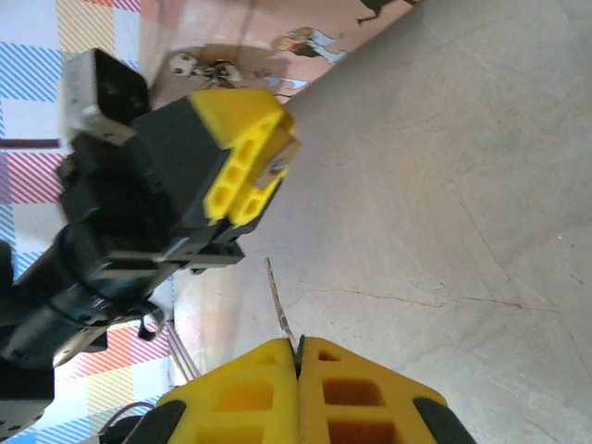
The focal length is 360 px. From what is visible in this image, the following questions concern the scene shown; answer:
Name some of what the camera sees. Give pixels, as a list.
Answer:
- key (274,293)

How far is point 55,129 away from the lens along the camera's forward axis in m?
0.64

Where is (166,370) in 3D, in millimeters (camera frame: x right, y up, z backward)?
(-280, -330, -810)

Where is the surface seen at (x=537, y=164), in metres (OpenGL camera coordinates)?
(0.089, 0.021, -0.131)

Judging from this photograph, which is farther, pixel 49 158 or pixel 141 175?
pixel 49 158

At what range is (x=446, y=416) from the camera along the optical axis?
2.28 inches

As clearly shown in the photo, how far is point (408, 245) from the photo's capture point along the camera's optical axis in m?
0.19

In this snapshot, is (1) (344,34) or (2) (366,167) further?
(2) (366,167)

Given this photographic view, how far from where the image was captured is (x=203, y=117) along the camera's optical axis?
0.16m

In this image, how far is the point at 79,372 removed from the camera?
2.346 feet

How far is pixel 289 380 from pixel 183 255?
117mm

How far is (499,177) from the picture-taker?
14.3 cm

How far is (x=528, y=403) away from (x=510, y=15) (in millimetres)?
148

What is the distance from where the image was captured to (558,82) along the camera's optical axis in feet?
0.41

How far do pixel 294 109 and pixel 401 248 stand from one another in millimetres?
140

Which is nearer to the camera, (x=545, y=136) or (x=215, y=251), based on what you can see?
(x=545, y=136)

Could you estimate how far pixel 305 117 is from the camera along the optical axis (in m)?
0.26

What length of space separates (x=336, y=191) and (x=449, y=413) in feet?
0.60
